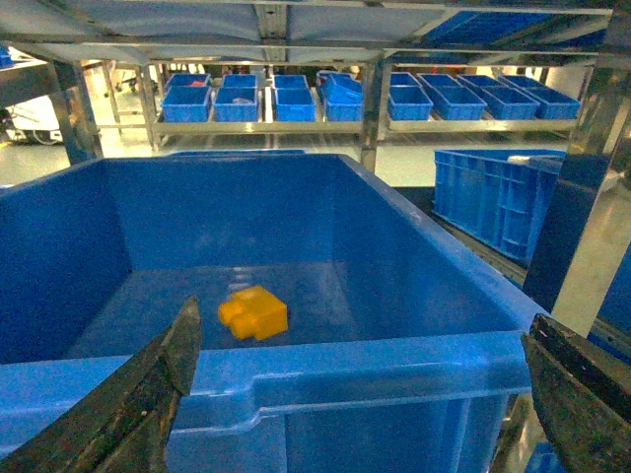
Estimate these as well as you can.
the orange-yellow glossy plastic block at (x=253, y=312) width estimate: 0.069 metres.
